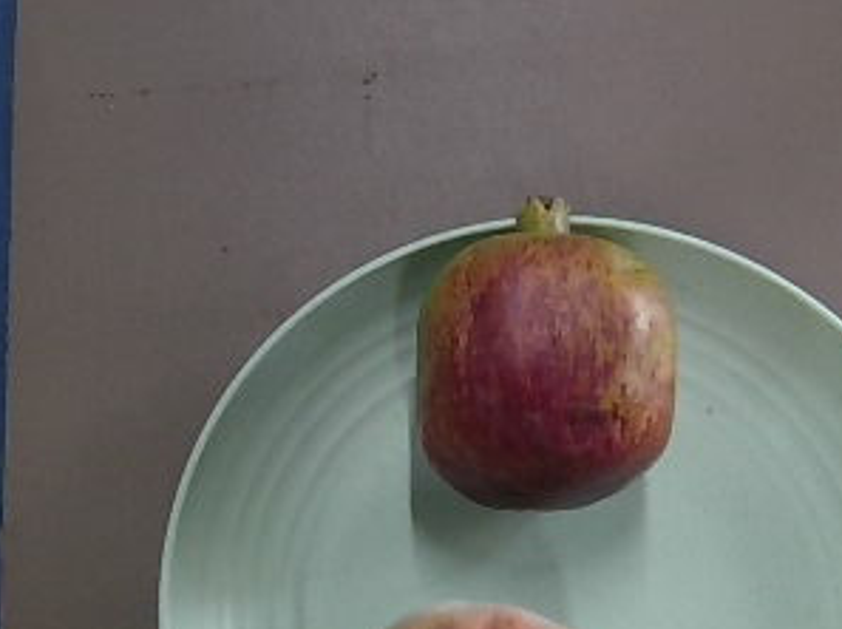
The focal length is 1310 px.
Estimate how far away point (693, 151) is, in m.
0.421
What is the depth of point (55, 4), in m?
0.454
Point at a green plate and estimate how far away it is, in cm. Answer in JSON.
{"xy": [778, 593], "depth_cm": 38.1}
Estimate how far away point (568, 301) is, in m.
0.337
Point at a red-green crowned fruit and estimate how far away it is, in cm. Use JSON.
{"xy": [551, 338], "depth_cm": 33.4}
